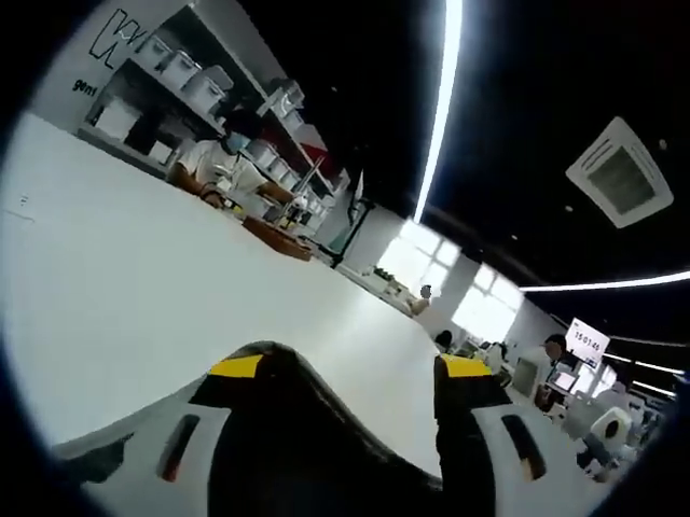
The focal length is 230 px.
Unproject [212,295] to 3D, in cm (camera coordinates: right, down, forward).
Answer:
(-15.3, 4.1, 22.0)

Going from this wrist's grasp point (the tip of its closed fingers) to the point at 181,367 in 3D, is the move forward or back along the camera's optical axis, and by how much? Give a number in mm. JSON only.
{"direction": "back", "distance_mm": 21}

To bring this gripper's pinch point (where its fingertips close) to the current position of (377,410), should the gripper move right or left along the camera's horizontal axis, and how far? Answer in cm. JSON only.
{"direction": "right", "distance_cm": 3.1}

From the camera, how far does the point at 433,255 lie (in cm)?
546.3

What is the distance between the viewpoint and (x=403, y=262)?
5.56 m

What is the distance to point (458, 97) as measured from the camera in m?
1.74

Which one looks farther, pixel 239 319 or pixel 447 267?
pixel 447 267

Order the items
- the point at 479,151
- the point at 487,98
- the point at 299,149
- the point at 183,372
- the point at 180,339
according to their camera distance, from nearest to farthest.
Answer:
the point at 183,372 < the point at 180,339 < the point at 487,98 < the point at 479,151 < the point at 299,149

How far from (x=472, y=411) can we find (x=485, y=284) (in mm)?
6196

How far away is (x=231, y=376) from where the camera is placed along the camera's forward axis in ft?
0.27

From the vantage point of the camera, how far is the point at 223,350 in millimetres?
152

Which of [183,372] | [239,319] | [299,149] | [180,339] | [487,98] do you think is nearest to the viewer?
[183,372]

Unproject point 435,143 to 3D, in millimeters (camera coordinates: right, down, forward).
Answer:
(1049, -1413, 2393)

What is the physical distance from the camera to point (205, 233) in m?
0.43

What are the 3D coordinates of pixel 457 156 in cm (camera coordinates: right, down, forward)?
(153.4, -145.1, 273.1)

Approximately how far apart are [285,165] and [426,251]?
407.6cm

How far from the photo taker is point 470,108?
1783mm

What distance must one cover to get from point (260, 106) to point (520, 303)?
696.0 centimetres

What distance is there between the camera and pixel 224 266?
324mm

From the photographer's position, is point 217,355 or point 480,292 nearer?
point 217,355

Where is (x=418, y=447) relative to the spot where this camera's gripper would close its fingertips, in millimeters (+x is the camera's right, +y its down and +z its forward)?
(66, 123, 24)

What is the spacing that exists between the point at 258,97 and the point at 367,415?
2557mm

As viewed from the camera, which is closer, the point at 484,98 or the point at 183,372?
the point at 183,372

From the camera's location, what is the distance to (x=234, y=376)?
3.23 inches

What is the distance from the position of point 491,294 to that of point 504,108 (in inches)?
190.13

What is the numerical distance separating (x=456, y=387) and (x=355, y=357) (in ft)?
0.75

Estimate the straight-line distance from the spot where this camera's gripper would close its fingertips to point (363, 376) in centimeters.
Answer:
15.4
